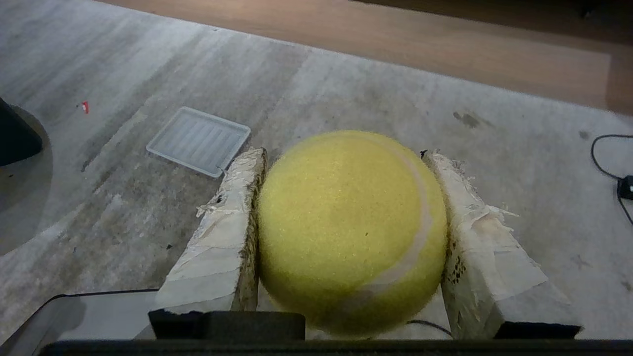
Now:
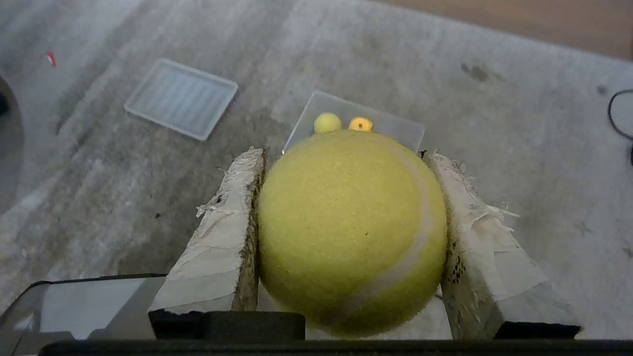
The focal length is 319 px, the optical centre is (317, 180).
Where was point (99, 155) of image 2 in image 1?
[119, 191]
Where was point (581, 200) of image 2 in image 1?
[575, 234]
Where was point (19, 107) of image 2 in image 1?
[51, 148]
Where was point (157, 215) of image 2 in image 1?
[168, 246]
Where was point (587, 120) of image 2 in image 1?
[573, 162]
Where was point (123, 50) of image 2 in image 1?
[149, 100]
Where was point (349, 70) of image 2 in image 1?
[351, 117]
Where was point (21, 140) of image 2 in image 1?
[49, 176]
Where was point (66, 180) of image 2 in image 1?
[86, 213]
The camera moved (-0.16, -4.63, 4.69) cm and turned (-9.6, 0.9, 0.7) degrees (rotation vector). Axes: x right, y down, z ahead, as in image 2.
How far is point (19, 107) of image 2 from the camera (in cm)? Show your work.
In image 1: (51, 148)
Lens distortion: small
Corrected for the turn = (51, 148) rotated by (9.6, -0.9, -0.7) degrees = (33, 95)
Parallax in x = 33 - 19 = 14 px
Pixels from centre = 33 - 317 = -284 px
Depth = (focal length × move right - pixels from centre × move ahead) / parallax = (319 × (-0.16) - (-284) × 4.69) / 14 = (-51.04 - (-1331.96)) / 14 = 1280.92 / 14 = 91.5 cm
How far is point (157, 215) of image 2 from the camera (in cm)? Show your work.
In image 1: (168, 246)
Lens distortion: small
Corrected for the turn = (168, 246) rotated by (9.6, -0.9, -0.7) degrees = (165, 194)
Parallax in y = 194 - 215 = -21 px
Pixels from centre = 194 - 180 = 14 px
Depth = (focal length × move down - pixels from centre × move ahead) / parallax = (319 × (-4.63) - 14 × 4.69) / (-21) = (-1476.97 - 65.66) / (-21) = -1542.63 / (-21) = 73.5 cm
